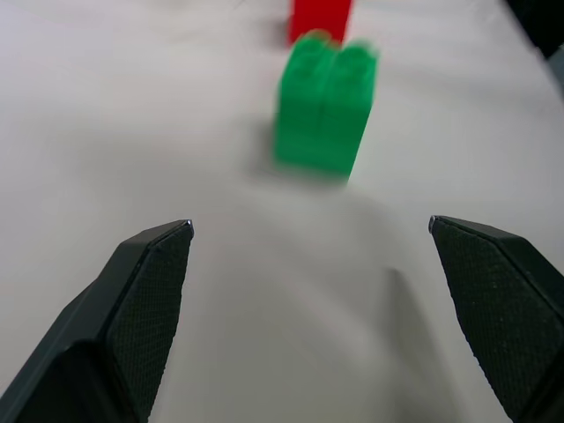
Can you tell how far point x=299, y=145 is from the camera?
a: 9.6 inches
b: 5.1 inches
b
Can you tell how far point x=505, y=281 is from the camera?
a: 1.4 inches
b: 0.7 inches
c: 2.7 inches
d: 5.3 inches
c
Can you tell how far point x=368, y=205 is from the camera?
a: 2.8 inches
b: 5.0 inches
b
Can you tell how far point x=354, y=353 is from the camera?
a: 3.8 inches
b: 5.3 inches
a
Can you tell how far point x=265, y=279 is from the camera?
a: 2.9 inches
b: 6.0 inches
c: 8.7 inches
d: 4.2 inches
d
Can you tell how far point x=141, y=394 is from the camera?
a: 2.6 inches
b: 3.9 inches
a
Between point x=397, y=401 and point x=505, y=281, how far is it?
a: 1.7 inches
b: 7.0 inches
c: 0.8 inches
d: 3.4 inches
a
